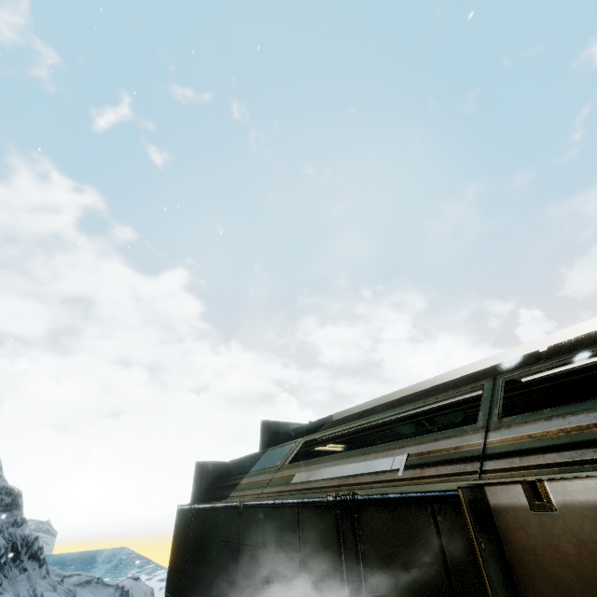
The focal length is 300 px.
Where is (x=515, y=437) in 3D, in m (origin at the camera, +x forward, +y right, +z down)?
(2.27, 1.65, 1.05)

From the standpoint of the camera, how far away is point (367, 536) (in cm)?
249

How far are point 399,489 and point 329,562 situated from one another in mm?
1124

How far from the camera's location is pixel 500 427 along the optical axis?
2447 mm

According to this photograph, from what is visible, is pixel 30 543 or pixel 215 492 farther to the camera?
pixel 30 543

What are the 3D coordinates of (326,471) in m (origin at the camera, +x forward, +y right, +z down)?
(3.80, 0.36, 2.20)

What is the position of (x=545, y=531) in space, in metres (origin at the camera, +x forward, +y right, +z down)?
(1.76, 1.45, 1.37)

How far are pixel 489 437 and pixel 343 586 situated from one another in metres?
1.78

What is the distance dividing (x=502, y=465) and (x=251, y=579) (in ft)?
11.3

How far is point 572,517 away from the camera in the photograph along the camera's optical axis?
1672mm

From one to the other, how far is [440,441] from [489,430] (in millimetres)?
463

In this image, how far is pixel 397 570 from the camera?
2.20m

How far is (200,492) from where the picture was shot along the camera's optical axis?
23.7ft

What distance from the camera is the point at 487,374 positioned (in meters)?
4.56

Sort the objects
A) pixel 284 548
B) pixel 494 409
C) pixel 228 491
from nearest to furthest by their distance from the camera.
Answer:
1. pixel 494 409
2. pixel 284 548
3. pixel 228 491

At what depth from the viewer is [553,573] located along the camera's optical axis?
169cm

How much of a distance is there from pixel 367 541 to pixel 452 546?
81 centimetres

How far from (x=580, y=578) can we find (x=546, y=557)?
157mm

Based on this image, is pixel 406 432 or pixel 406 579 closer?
pixel 406 579

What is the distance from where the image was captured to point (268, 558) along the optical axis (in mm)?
3541

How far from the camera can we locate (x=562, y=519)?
1.70m

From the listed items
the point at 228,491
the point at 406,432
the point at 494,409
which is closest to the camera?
the point at 494,409

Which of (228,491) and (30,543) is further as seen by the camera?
(30,543)
